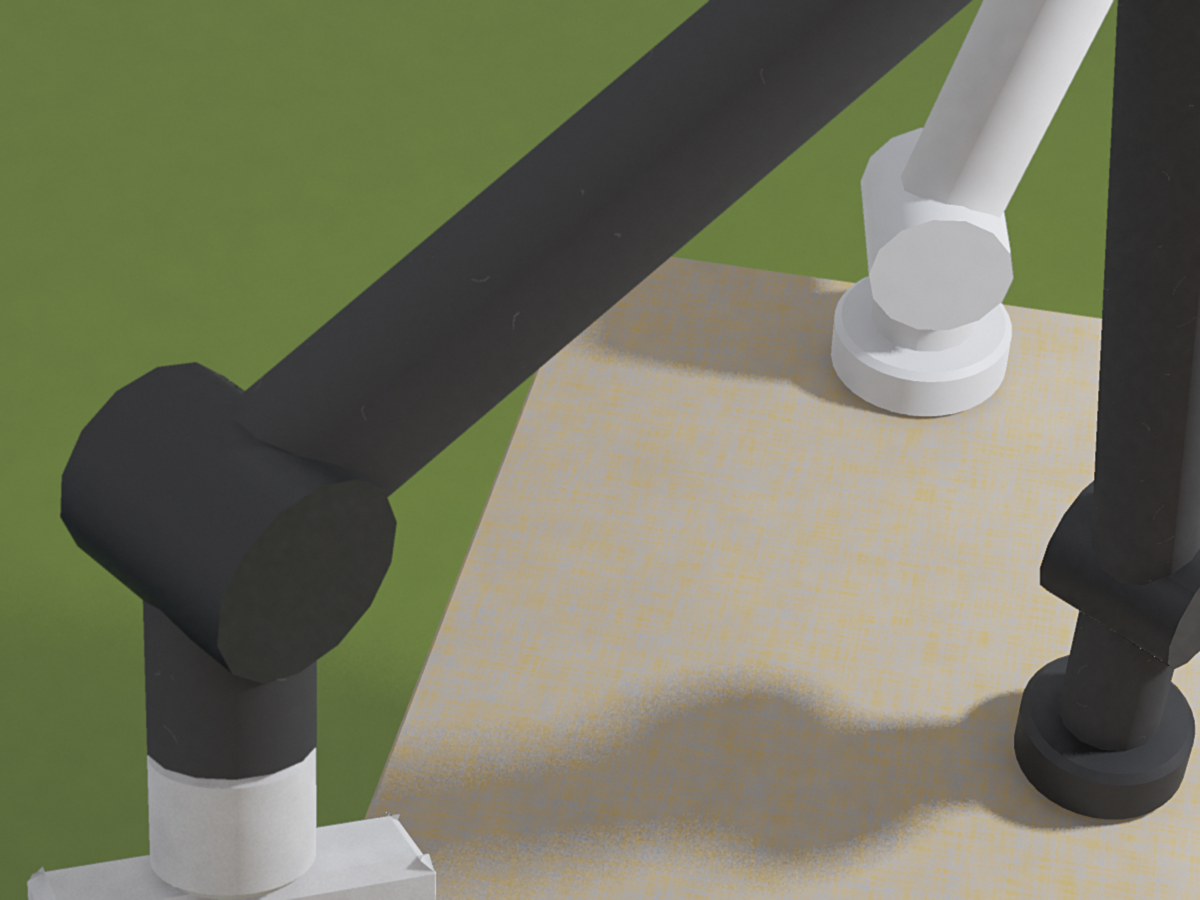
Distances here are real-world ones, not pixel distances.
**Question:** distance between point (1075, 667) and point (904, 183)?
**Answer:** 0.32 meters.

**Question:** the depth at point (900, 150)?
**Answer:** 1.27 meters.

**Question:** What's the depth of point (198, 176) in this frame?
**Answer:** 2.66 meters.

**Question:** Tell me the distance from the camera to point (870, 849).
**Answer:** 1.08 meters.

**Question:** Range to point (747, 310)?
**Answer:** 1.38 meters.

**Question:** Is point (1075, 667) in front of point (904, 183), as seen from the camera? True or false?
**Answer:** True.

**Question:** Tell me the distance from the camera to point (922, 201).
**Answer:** 1.23 meters.

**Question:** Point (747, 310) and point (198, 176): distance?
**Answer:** 1.42 meters.

